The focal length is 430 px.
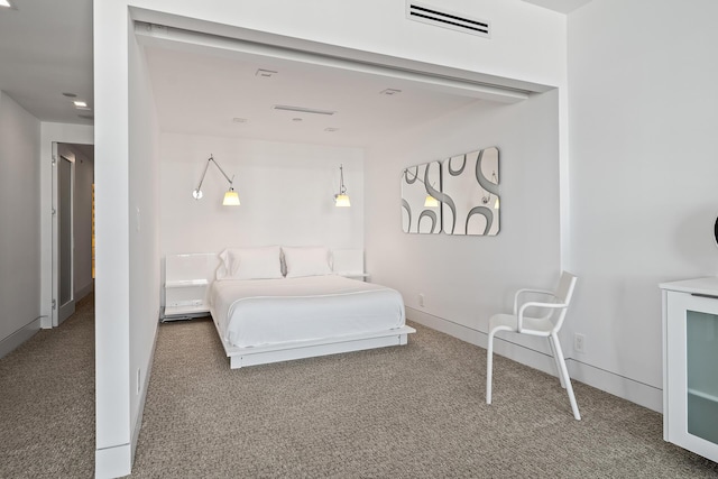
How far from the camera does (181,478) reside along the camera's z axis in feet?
6.56

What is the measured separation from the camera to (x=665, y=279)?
2.62m

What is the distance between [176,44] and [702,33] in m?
3.01

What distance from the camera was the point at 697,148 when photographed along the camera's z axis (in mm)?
2463

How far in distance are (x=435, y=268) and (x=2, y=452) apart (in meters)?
3.84

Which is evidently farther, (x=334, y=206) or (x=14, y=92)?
(x=334, y=206)

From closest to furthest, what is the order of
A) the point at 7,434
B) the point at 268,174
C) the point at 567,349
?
the point at 7,434, the point at 567,349, the point at 268,174

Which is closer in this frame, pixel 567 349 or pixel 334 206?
pixel 567 349

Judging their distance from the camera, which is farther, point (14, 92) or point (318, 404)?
point (14, 92)

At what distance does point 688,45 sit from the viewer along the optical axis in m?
2.51

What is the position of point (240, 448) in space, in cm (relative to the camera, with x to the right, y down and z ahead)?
(-63, 111, 227)

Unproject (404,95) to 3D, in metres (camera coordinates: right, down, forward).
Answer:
(0.42, -1.33, 3.95)

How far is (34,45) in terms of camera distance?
2885 mm

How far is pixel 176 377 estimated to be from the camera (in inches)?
131

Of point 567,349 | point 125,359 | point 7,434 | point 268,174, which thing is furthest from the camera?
point 268,174

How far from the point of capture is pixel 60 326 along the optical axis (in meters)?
5.04

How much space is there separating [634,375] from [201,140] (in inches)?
208

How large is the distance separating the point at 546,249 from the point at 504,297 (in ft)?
2.19

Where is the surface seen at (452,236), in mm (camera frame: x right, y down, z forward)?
(996, -36, 4539)

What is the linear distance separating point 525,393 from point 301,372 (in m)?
1.69

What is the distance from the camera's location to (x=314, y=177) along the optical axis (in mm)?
6262

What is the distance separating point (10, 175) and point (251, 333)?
2.83 m

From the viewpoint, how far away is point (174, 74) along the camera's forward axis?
341 cm
